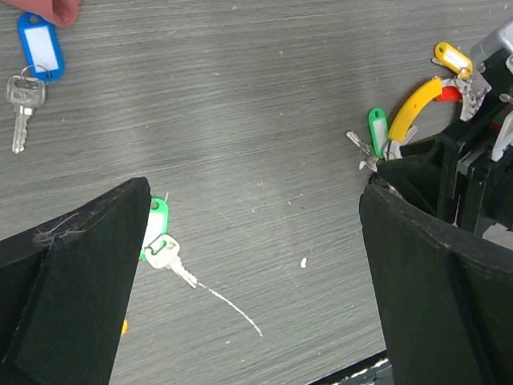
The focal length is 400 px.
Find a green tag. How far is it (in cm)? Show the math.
Location: (159, 210)
Edge pixels: (152, 251), (163, 199)
Span in pixels = √((163 - 152)² + (251 - 199)²) = 53 px
True span ≈ 4.1 cm
Depth = focal length × true span / span in pixels = 400 × 4.1 / 53 = 30.9 cm
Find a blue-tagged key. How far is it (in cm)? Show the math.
Location: (44, 58)
Edge pixels: (23, 51), (58, 41)
Span in pixels = √((58 - 23)² + (51 - 41)²) = 36 px
True span ≈ 2.3 cm
Depth = focal length × true span / span in pixels = 400 × 2.3 / 36 = 25.6 cm
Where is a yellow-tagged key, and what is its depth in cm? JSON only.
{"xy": [447, 55], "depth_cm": 40.2}
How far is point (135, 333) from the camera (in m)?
0.30
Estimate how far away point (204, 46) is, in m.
0.31
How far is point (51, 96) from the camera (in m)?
0.28
